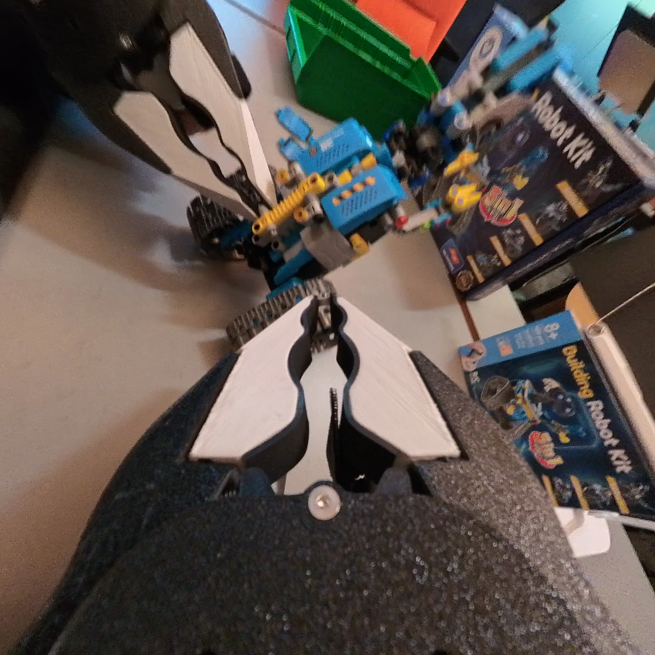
Judging by eye, point (536, 85) is 5.6 inches from the camera.
Along the camera's viewing axis, point (648, 322) is 10.2 inches out.
The actual distance between point (653, 389) and point (41, 21) is close to 19.2 inches.
